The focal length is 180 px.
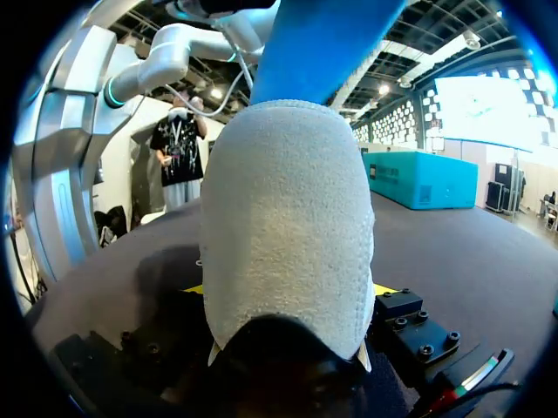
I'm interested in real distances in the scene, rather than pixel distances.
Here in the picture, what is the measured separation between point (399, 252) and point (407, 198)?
0.848ft

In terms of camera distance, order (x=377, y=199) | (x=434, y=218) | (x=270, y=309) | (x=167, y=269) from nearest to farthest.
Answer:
1. (x=270, y=309)
2. (x=167, y=269)
3. (x=434, y=218)
4. (x=377, y=199)

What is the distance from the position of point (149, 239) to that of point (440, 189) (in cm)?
65.5

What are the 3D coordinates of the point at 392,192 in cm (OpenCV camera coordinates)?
(29.1, -6.4, 46.7)

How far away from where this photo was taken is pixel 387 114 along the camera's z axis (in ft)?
18.351

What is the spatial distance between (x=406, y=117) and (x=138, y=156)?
7444 millimetres

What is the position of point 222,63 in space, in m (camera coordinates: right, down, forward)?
(-2.175, -4.824, 4.068)

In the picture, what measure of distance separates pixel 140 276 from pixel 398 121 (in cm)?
746.3

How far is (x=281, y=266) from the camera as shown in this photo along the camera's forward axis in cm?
5.2

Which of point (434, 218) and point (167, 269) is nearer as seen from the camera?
point (167, 269)

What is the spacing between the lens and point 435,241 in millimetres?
214

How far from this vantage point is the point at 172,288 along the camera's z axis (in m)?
0.143

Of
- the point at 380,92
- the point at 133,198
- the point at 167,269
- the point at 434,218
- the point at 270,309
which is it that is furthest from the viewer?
the point at 380,92

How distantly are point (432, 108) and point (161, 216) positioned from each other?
21.577ft

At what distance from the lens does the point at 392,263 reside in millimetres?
181

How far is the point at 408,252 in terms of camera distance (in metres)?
0.197

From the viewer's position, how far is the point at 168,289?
0.141m

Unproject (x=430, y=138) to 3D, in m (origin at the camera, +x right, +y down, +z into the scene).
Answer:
(4.360, -2.361, 4.167)

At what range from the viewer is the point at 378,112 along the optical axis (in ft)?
19.219

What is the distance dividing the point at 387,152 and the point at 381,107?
7.260 m

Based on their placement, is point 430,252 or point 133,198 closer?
point 430,252

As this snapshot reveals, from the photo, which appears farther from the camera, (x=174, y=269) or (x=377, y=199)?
(x=377, y=199)

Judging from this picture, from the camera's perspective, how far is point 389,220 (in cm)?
31.5
